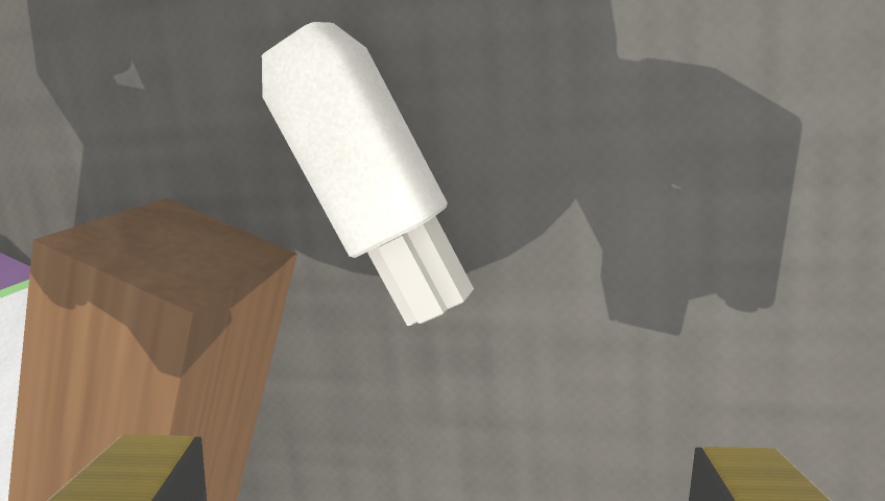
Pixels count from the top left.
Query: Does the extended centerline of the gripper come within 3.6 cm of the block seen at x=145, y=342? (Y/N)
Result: N.
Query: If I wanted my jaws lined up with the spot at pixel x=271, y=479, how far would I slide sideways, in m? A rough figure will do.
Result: 0.04 m to the left.
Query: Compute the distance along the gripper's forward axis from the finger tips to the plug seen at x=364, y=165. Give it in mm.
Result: Approx. 31 mm.
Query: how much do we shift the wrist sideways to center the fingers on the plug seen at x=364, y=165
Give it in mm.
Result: 13 mm to the left.
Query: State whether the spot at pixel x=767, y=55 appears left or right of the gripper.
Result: Right.
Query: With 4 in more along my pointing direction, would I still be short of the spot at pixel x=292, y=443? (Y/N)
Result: N.
